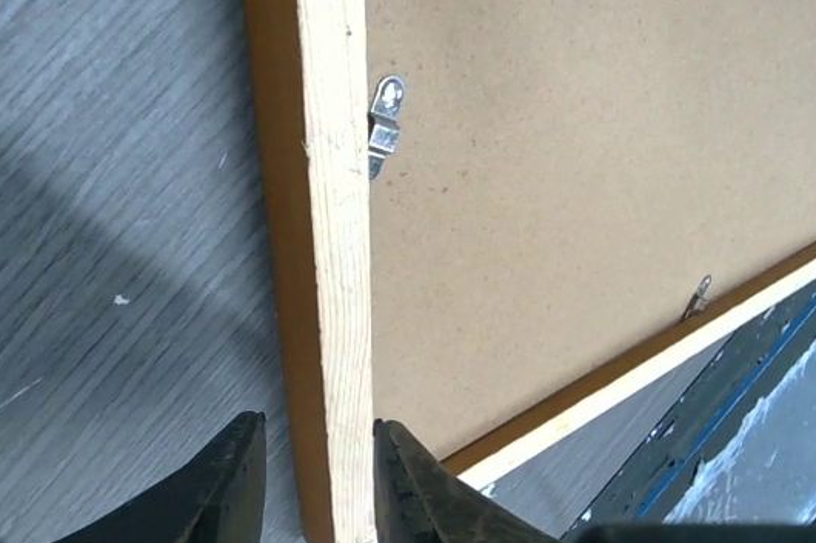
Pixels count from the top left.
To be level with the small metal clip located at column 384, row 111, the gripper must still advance 54 millimeters.
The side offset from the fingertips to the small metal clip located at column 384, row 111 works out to 15 millimeters to the right.
